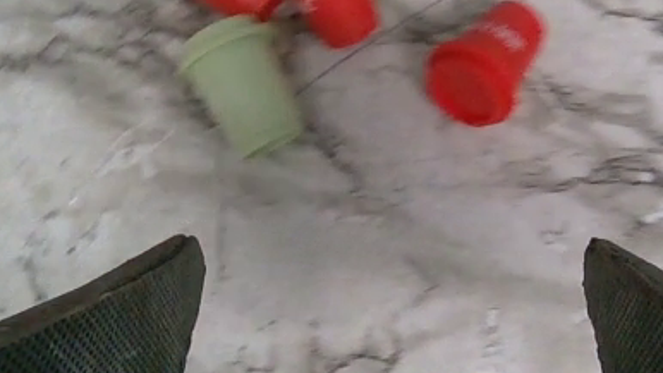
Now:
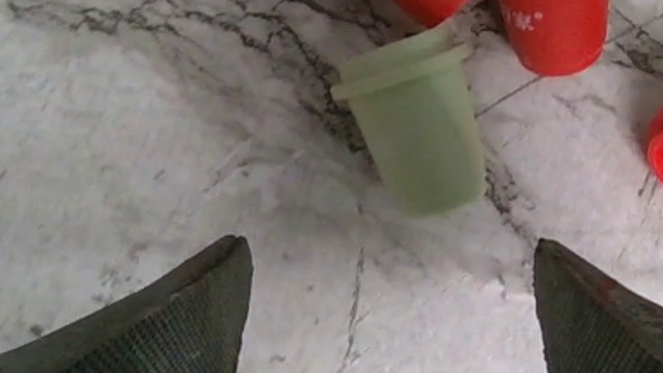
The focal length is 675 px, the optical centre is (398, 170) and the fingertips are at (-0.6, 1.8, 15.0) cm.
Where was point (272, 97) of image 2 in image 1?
[145, 97]
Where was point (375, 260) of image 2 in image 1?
[233, 204]
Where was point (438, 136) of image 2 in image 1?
[252, 87]
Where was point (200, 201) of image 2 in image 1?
[94, 178]
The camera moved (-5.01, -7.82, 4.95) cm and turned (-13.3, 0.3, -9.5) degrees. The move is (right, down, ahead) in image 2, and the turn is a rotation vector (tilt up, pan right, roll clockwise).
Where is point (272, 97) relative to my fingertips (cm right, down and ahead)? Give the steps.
Match in image 1: (145, 97)
Lens distortion: small
Without the rotation = (145, 97) rotated by (13.3, -0.3, 9.5) degrees = (155, -113)
Shift in y = -113 - 97 = -210 px
Pixels from centre = -113 - 170 = -283 px
Depth = (focal length * move down - pixels from centre * move ahead) / shift = (675 * (-7.82) - (-283) * 4.95) / (-210) = (-5278.5 - (-1400.85)) / (-210) = -3877.65 / (-210) = 18.5 cm
Right of the camera = (x - centre x) * depth / focal length = (272 - 398) * 18.5 / 675 = -3.5 cm
Down from the camera = (y - centre y) * depth / focal length = (97 - 170) * 18.5 / 675 = -2.0 cm
Offset = (right, down, depth) - fingertips = (-3.5, -2.0, 18.5) - (-0.6, 1.8, 15.0) = (-2.9, -3.8, 3.5) cm
Is that point where the fingertips would close? no
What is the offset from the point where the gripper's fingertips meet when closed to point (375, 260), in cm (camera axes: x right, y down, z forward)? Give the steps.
Match in image 1: (233, 204)
Lens distortion: small
Without the rotation = (233, 204) rotated by (13.3, -0.3, 9.5) degrees = (236, 18)
Shift in y = 18 - 260 = -242 px
Pixels from centre = 18 - 170 = -152 px
Depth = (focal length * move down - pixels from centre * move ahead) / shift = (675 * (-7.82) - (-152) * 4.95) / (-242) = (-5278.5 - (-752.4)) / (-242) = -4526.1 / (-242) = 18.7 cm
Right of the camera = (x - centre x) * depth / focal length = (375 - 398) * 18.7 / 675 = -0.6 cm
Down from the camera = (y - centre y) * depth / focal length = (260 - 170) * 18.7 / 675 = 2.5 cm
Offset = (right, down, depth) - fingertips = (-0.6, 2.5, 18.7) - (-0.6, 1.8, 15.0) = (0.0, 0.7, 3.7) cm
Is that point where the fingertips would close? no
